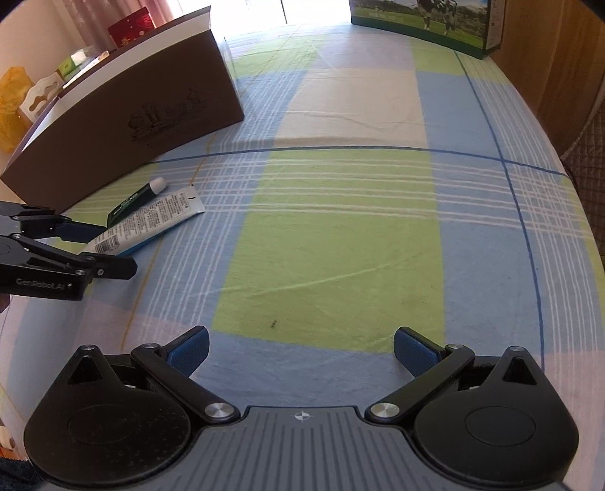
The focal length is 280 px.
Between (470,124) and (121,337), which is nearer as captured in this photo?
(121,337)

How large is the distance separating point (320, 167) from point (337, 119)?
73mm

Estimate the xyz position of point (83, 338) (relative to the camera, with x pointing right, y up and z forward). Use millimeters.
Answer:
(-201, -71, 196)

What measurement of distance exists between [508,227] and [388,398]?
189 millimetres

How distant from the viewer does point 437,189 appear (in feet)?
0.668

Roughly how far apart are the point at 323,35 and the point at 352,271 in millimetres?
477

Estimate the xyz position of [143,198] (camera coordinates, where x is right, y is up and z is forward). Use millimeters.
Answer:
(-166, 67, 257)

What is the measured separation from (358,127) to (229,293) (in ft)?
0.643

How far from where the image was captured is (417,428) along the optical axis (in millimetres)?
49

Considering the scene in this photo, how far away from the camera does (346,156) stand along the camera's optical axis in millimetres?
236

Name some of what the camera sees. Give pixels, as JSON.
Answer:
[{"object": "milk carton box", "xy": [420, 19]}, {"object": "yellow bag", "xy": [9, 105]}]

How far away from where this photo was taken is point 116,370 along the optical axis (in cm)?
7.4

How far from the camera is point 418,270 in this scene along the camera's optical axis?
0.578 ft

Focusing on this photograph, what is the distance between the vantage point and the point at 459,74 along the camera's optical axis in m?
0.281

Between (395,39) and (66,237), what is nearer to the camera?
(66,237)

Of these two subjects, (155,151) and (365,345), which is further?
(155,151)

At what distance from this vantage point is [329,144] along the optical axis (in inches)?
9.74

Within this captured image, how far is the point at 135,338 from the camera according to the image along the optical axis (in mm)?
188
